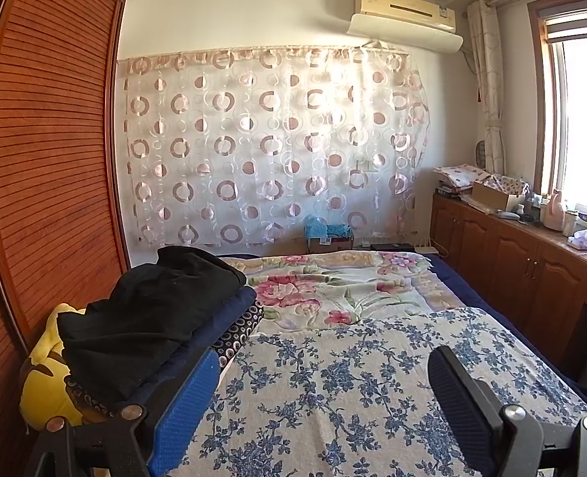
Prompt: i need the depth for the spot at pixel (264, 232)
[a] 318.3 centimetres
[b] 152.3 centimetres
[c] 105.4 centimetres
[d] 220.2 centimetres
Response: d

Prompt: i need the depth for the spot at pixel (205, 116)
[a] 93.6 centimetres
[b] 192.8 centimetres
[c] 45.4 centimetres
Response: b

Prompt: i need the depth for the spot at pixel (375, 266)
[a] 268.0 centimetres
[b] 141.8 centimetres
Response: b

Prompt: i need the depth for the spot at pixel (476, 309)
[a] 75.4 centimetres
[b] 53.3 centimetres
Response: b

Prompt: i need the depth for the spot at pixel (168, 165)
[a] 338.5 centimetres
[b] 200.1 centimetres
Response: b

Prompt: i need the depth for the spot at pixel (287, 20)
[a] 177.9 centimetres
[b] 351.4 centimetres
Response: a

